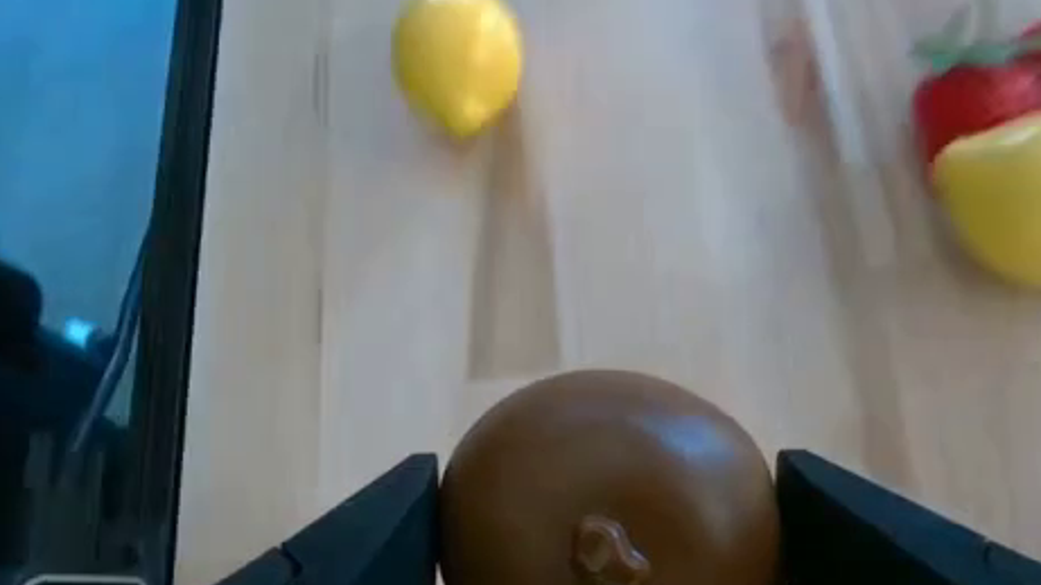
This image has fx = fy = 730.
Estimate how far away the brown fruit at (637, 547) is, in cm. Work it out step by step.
Real size ≈ 4.1 cm
Endpoints: (443, 547), (777, 547)
Size in the image = 777 - 443 = 334 px
Depth = focal length · real size / size in the image = 730 · 4.1 / 334 = 9.0 cm
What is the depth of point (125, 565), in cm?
21.9
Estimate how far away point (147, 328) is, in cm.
26.3
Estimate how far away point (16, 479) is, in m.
0.241
